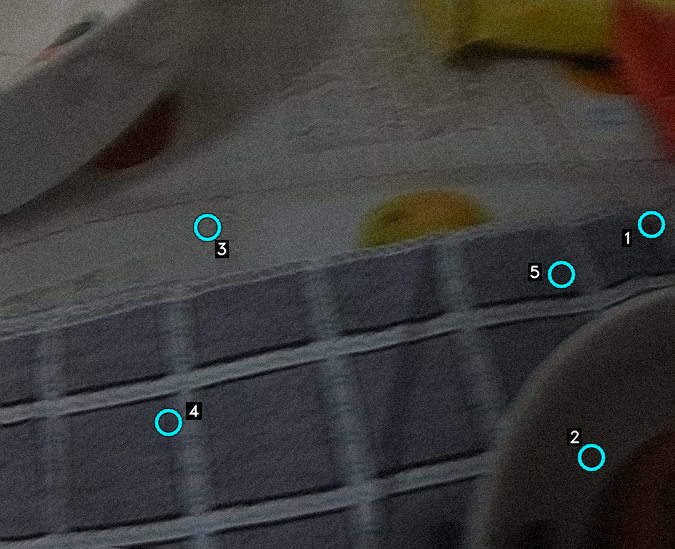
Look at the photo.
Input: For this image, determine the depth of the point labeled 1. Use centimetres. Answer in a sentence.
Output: Along the camera's viewing axis, the point labeled 1 is 18.1 centimetres out.
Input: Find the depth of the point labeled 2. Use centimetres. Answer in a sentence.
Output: Relative to the camera, the point labeled 2 sits at a depth of 10.3 centimetres.
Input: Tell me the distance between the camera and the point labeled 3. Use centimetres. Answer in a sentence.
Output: The camera sees the point labeled 3 at a depth of 18.9 centimetres.
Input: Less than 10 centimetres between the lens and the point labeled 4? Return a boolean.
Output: false
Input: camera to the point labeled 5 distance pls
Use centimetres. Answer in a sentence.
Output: The point labeled 5 has a depth from the camera of 17.1 centimetres.
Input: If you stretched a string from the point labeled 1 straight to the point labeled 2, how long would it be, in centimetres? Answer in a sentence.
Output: Between the point labeled 1 and the point labeled 2, the distance is 11.0 centimetres.
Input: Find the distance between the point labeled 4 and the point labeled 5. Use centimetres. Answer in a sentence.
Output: The segment joining the point labeled 4 and the point labeled 5 has a length of 12.0 centimetres.
